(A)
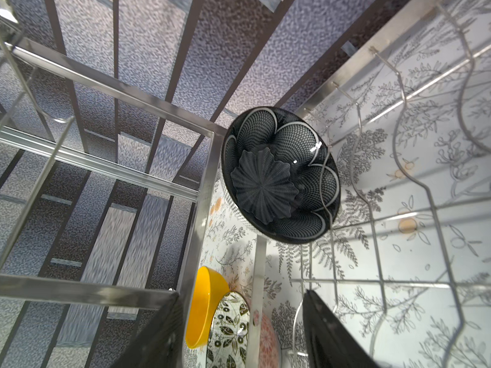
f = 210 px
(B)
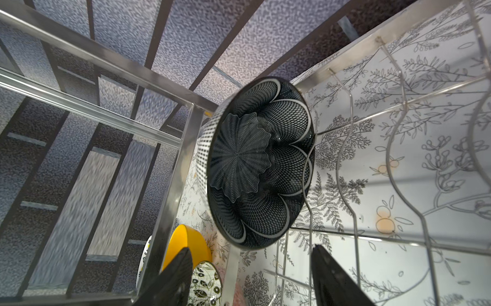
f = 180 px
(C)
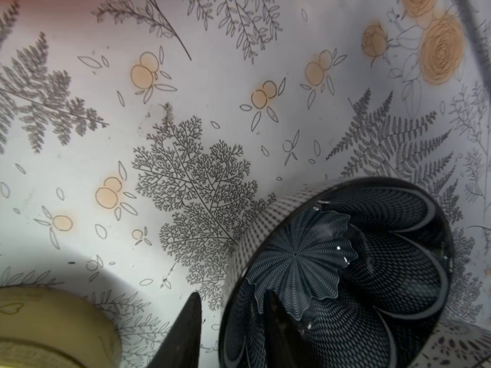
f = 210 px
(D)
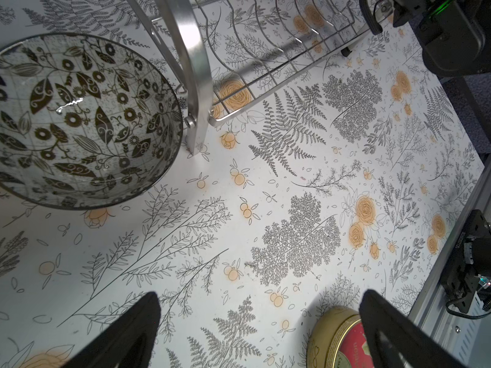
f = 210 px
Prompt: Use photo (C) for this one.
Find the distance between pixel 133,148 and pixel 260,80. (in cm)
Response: Approximately 7.6 cm

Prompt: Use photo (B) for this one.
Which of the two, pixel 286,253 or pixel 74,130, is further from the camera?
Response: Pixel 74,130

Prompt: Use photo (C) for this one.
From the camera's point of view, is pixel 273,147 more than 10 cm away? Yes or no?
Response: Yes

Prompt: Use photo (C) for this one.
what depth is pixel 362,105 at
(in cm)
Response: Approximately 14.0 cm

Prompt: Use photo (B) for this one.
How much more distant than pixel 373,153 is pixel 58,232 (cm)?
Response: Approximately 35.2 cm

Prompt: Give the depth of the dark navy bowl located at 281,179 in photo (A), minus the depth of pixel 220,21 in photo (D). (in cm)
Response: -5.4 cm

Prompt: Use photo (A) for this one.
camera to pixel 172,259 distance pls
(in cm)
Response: Approximately 70.0 cm

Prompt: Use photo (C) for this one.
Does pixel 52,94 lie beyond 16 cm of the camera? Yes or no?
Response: No

